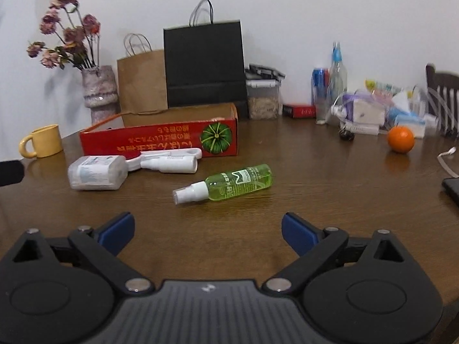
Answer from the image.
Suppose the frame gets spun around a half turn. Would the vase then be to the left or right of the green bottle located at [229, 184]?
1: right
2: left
1: right
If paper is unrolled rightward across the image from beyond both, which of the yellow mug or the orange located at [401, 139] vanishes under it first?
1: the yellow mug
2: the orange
1: the yellow mug
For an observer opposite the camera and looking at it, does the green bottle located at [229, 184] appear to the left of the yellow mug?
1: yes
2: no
1: yes
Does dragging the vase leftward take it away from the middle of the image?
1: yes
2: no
1: yes
